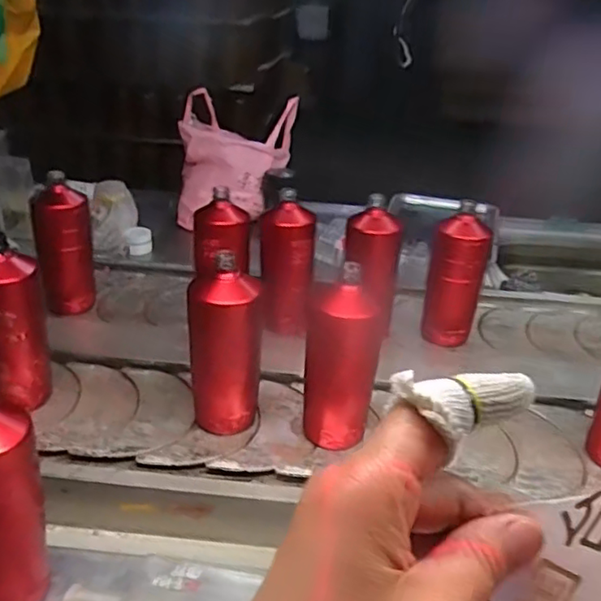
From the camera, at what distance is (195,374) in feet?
2.250

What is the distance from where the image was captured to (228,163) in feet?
4.419

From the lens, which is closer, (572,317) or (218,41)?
(572,317)

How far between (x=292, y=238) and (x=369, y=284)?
130mm

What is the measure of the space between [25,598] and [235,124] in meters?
1.854

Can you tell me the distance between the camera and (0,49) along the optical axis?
1.095m

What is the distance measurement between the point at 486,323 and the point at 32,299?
2.210 ft

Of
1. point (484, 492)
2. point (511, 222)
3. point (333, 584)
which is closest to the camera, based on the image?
point (333, 584)

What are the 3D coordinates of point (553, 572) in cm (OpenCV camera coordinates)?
(9.2, 9.8, 22.1)

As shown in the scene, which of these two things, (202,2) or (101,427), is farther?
(202,2)

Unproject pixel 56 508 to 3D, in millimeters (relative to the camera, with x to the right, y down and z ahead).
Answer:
(-251, 214, 627)

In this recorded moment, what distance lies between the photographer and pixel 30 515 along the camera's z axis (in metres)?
0.485

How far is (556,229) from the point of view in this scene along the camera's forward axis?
1.452m

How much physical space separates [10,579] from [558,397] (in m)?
0.667

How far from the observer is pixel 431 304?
2.963ft

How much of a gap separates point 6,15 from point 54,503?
0.899 metres

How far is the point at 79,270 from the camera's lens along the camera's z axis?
3.145 ft

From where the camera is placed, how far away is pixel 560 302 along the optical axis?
1.041 metres

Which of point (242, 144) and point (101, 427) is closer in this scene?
point (101, 427)

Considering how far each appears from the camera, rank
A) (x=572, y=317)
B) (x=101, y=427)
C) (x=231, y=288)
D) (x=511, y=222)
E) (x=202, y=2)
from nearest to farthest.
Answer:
(x=231, y=288) → (x=101, y=427) → (x=572, y=317) → (x=511, y=222) → (x=202, y=2)

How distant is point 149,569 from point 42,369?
1.017 ft

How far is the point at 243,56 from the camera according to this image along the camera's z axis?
2.031 meters

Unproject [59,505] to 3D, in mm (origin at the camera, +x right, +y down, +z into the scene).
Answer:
(-248, 211, 626)
